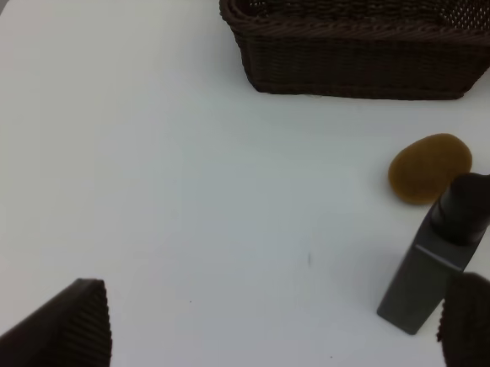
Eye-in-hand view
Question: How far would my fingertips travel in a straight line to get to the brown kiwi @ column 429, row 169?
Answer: 392 millimeters from the fingertips.

